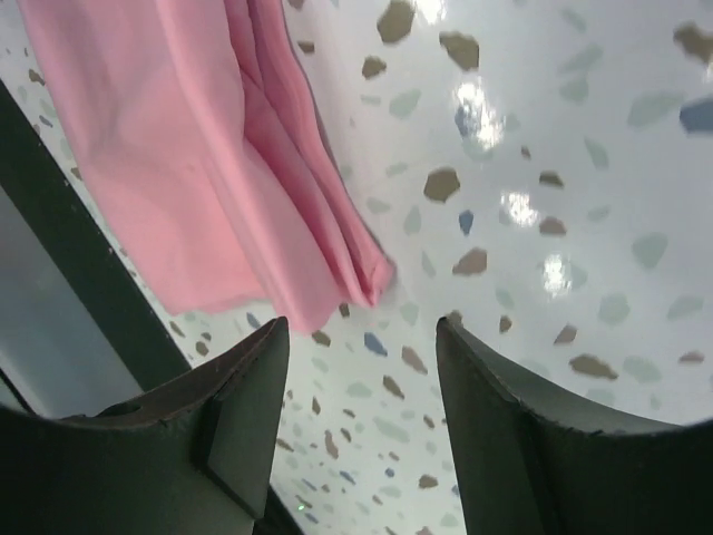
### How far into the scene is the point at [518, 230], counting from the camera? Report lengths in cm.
19.3 centimetres or so.

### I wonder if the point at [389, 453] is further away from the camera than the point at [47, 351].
No.

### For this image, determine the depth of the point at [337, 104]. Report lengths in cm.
Somewhere near 21.0 centimetres.

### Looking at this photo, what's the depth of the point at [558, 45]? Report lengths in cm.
Close to 15.5 centimetres.

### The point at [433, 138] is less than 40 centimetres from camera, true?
Yes.

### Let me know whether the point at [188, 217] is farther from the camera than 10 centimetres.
Yes.

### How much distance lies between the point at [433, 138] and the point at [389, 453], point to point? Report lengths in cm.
That's roughly 22.2 centimetres.

